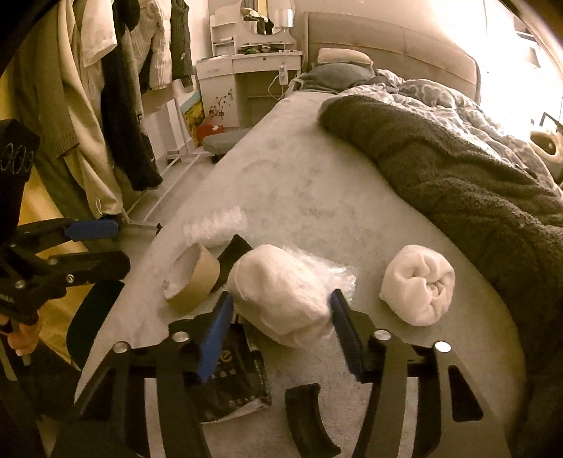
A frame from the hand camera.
**What is the distance between the camera and the spot at (462, 285), in millimeters? Leave out the unit.**
155

**Can you tell me which is farther away, the spot at (288, 347) or the spot at (304, 207)?**
spot at (304, 207)

**Can you tell if the spot at (124, 289) is closer to the camera than the spot at (423, 77)?**
yes

**Kindly provide the distance between the spot at (462, 285) and the spot at (132, 224). (Unit: millimeters) Leave out the unit.**
1093

**Could you estimate how far the spot at (179, 231) is from the camera, in millimeters? Leave out the unit.**
233

**How far into the scene is the spot at (132, 224), counting from the camera, in millimeters? Leave out the unit.**
819

**Judging from the image, how far is the spot at (124, 289) from the spot at (179, 231), in millimeters? Leave out the unit.**
94

